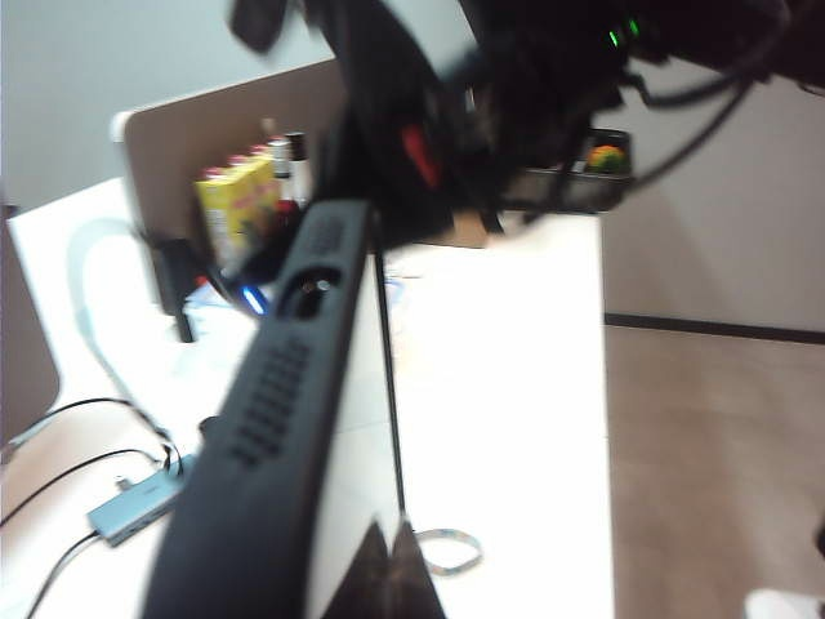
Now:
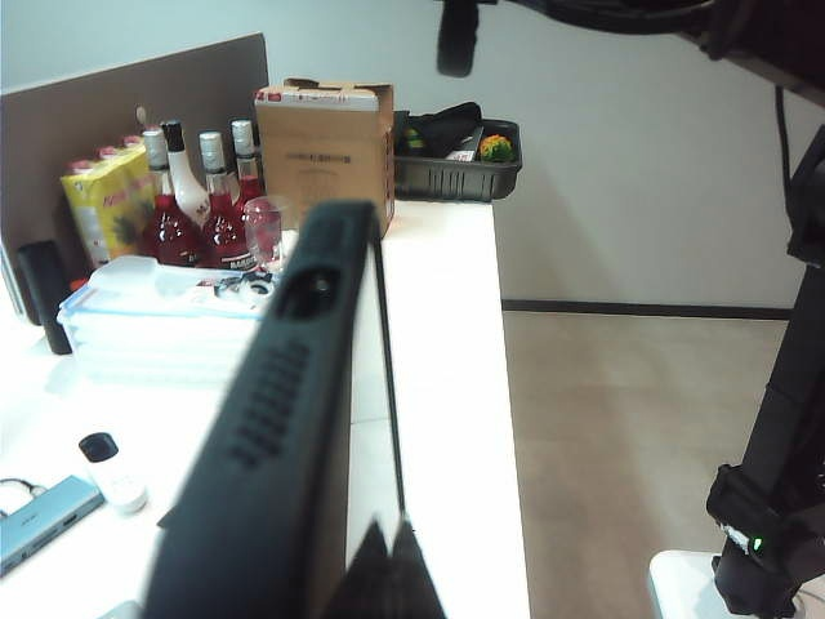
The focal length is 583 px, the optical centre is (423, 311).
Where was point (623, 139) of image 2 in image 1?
[745, 150]
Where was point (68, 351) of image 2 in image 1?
[191, 340]
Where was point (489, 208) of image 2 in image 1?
[594, 219]
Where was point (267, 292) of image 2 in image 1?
hidden
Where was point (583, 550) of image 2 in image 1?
[671, 580]
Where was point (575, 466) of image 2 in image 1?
[669, 492]
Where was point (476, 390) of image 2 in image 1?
[568, 407]
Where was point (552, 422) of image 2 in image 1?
[647, 443]
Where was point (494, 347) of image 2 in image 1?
[589, 365]
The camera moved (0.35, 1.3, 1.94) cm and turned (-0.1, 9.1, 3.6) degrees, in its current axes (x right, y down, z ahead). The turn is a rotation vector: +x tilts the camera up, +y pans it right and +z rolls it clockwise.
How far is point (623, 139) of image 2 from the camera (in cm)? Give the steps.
Same point in image 1: (745, 150)
Lens distortion: small
Corrected for the turn = (745, 150) rotated by (0.1, -9.1, -3.6) degrees = (623, 144)
Parallax in y = 144 − 139 = 5 px, too small to triangulate
Depth ≈ 225.8 cm
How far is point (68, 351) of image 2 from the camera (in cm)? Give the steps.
Same point in image 1: (191, 340)
Lens distortion: small
Corrected for the turn = (191, 340) rotated by (0.1, -9.1, -3.6) degrees = (78, 360)
Parallax in x = 78 − 68 = 10 px
Pixels from centre = 78 − 423 = -345 px
Depth = (focal length × move right − pixels from centre × move ahead) ÷ parallax = (583 × 0.35 − (-345) × 1.94) ÷ 10 = (204.05 − (-669.3)) ÷ 10 = 873.35 ÷ 10 = 87.3 cm
